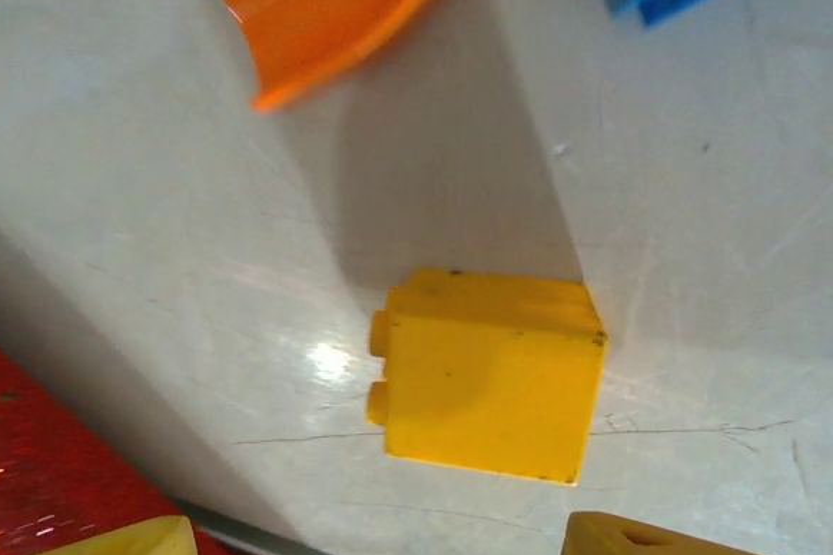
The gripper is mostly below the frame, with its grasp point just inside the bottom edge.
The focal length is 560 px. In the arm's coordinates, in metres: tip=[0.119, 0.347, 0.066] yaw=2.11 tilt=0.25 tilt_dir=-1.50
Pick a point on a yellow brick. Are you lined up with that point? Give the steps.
Yellow brick: at (494, 356)
Where the gripper would land: (403, 463)
Gap right in the image: about 0.016 m
Gap up in the image: about 0.025 m
Image right, in the arm's axes = (cos(yaw), sin(yaw)) = (cos(2.11), sin(2.11)) = (-0.513, 0.858)
Image up, in the arm's axes = (-sin(yaw), cos(yaw)) = (-0.858, -0.513)
Move = gap right * image right + gap up * image up = 0.016 * (-0.513, 0.858) + 0.025 * (-0.858, -0.513) = (-0.030, 0.001) m
New position = tip + move = (0.119, 0.347) + (-0.030, 0.001) = (0.089, 0.348) m
Distance to move = sqrt((-0.030)^2 + 0.001^2) = 0.030 m
Lined up (within 0.02 m)? 0.030 >= 0.02, so no
